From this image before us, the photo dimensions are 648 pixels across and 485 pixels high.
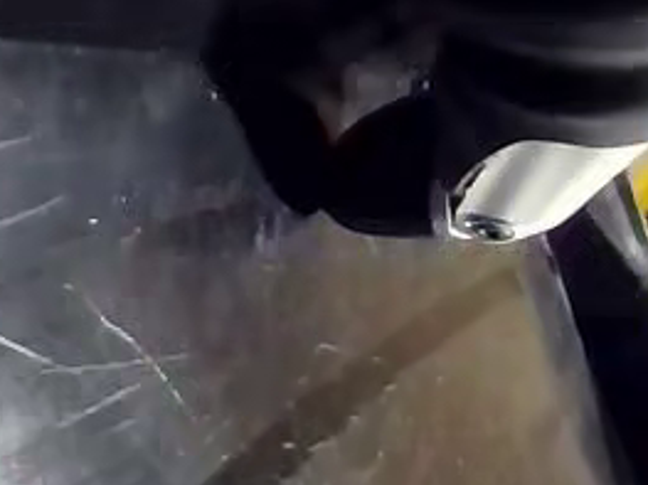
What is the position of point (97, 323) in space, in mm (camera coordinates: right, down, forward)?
(-30, 11, 93)

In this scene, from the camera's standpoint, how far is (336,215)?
112 millimetres

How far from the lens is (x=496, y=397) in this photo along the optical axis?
0.161m

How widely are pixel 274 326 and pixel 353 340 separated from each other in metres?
0.019

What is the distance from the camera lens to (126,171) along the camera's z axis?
97 millimetres

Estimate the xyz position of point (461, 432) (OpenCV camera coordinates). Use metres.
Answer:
(0.025, 0.036, 0.149)

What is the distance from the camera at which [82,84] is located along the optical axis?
0.090 metres

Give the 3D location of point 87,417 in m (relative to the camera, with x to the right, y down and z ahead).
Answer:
(-0.029, 0.022, 0.088)

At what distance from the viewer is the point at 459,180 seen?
83 mm

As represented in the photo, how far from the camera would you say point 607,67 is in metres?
0.070

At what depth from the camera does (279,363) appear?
4.60 inches

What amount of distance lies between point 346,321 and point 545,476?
69mm

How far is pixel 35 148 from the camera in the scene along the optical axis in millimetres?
86

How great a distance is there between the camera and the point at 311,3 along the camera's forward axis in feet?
0.292
